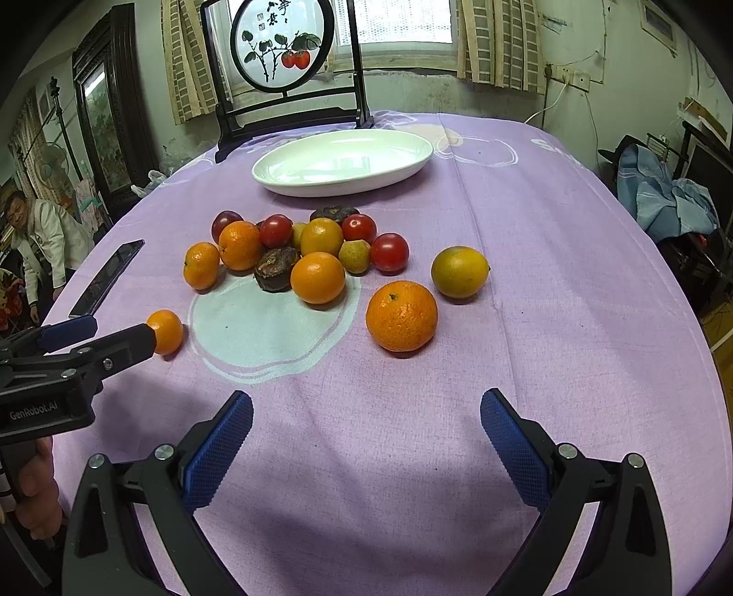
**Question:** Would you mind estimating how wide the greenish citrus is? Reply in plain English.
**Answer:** Approximately 3.9 cm.

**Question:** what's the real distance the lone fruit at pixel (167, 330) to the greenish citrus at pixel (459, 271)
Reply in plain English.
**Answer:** That's roughly 21.5 cm.

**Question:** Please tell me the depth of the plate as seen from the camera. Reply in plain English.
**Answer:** Roughly 28.1 cm.

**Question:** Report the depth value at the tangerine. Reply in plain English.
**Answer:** I'd say 15.5 cm.

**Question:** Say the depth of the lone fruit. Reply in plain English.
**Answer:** Looks like 17.4 cm.

